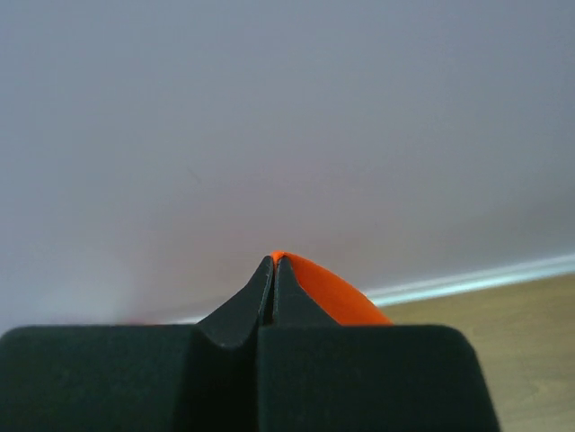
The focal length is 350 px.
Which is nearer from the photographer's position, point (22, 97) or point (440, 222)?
point (22, 97)

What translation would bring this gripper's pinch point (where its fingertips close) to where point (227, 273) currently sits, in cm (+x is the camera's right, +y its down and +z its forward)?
(-8.5, 6.1, 36.7)

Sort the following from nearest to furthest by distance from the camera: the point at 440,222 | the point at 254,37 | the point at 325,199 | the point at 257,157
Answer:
the point at 254,37, the point at 257,157, the point at 325,199, the point at 440,222

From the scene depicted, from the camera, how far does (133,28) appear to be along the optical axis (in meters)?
0.235

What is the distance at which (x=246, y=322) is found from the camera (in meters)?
0.081

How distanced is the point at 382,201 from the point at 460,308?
9.33 inches

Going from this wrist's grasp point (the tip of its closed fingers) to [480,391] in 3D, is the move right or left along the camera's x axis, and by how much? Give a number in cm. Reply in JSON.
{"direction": "right", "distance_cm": 2.3}

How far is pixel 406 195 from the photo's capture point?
1.237 feet

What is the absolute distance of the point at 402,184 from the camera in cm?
36.3

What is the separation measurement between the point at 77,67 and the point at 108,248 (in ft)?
0.874

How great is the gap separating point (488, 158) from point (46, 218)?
0.481 m

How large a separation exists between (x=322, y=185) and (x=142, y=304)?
0.424 metres

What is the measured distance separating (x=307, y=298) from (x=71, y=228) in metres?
0.419

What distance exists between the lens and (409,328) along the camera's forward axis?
3.4 cm

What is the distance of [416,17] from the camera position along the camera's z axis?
0.230 metres

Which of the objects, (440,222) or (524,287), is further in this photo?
(524,287)

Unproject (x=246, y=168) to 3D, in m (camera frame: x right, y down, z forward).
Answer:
(-0.042, -0.048, 0.343)

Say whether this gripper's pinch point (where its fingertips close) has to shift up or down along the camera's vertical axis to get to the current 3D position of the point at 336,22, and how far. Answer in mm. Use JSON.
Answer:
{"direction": "up", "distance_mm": 150}

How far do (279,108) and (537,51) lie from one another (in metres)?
0.191

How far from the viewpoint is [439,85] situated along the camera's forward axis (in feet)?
0.890

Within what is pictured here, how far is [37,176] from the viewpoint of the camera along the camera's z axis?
1.145 feet

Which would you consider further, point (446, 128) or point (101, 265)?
point (101, 265)

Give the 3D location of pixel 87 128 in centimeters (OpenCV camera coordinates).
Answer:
(-17.4, -7.7, 30.1)

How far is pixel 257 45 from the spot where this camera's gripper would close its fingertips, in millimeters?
171

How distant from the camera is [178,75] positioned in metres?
0.263

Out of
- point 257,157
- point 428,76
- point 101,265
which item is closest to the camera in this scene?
point 428,76

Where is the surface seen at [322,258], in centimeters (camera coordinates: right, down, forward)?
(4.5, 5.6, 48.3)
